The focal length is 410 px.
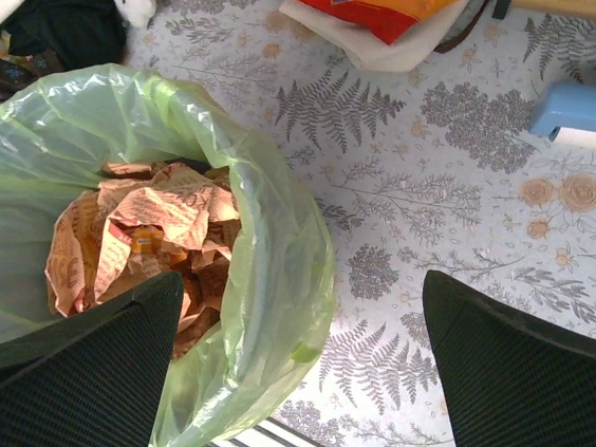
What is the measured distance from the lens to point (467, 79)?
17.65 inches

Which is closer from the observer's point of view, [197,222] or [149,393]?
[149,393]

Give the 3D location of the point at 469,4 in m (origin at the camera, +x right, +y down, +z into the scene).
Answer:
(0.190, -0.242, 0.449)

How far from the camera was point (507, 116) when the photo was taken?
1.425 ft

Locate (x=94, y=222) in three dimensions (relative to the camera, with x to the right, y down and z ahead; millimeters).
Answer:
(-141, -1, 283)

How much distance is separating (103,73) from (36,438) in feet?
0.752

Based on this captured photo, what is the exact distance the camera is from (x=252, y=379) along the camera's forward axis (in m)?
0.211

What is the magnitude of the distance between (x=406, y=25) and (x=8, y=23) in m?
0.537

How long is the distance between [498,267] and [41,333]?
43.2cm

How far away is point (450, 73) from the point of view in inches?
17.87

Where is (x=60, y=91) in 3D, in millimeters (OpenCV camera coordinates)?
(-149, -83, 256)

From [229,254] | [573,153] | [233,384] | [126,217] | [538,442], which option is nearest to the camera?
[538,442]

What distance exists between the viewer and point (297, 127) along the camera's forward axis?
502 millimetres

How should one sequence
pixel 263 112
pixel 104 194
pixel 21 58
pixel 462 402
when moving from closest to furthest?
1. pixel 462 402
2. pixel 104 194
3. pixel 263 112
4. pixel 21 58

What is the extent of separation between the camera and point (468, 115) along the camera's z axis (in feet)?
1.462

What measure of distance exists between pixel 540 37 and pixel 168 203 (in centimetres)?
42.6

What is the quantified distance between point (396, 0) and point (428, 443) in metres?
0.470

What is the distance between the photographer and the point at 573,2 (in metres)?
0.390

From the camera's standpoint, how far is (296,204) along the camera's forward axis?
25.7 cm

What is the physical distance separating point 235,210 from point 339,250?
242 millimetres

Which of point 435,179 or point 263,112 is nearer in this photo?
point 435,179

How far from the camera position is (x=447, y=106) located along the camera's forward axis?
45.3 centimetres
